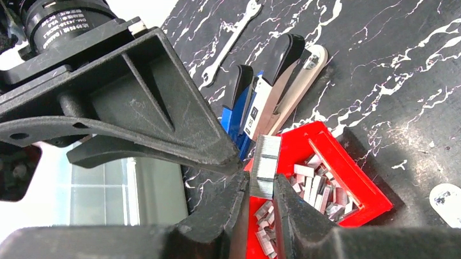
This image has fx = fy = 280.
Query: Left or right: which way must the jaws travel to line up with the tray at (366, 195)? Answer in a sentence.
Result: To line up with the tray at (366, 195), the gripper must shift right.
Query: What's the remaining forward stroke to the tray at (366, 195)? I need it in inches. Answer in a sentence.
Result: The forward offset of the tray at (366, 195) from the gripper's fingertips along the gripper's axis is 1.8 in.
